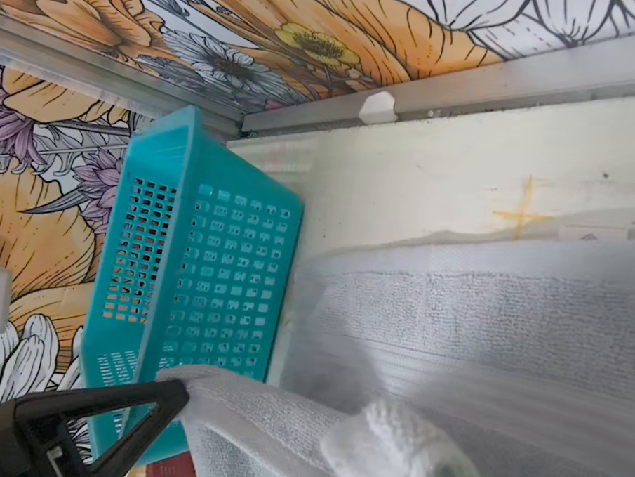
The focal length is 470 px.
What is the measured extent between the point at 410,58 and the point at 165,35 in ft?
0.86

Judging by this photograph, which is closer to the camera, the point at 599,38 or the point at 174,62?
the point at 599,38

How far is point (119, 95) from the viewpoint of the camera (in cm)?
63.9

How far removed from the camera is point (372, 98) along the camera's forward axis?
1.238ft

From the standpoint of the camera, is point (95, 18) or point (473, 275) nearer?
point (473, 275)

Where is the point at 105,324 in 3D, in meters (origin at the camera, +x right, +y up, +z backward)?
(-0.245, -0.099, -0.638)

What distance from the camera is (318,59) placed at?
0.39 metres

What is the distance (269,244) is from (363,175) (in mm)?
100

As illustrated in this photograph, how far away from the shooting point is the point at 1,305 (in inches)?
10.66

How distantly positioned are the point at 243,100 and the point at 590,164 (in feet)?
1.61

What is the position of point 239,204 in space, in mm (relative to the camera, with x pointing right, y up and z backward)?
(-53, 23, -375)

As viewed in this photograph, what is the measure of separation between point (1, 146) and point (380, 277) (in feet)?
1.71

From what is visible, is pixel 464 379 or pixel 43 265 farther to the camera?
pixel 43 265

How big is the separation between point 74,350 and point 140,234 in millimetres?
167

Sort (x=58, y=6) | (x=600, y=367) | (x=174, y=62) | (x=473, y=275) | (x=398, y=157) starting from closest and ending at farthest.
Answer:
(x=600, y=367)
(x=473, y=275)
(x=398, y=157)
(x=58, y=6)
(x=174, y=62)

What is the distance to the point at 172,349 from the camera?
0.36m

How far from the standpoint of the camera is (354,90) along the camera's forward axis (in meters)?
0.42

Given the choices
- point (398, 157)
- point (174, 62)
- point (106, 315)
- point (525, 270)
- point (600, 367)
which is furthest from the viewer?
point (106, 315)

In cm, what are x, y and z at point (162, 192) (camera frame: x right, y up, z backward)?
(-18.4, 5.1, -65.1)

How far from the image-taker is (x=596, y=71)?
202 mm

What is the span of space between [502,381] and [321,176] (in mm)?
242

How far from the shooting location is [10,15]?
1.908 ft

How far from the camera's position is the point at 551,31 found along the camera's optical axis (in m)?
0.22
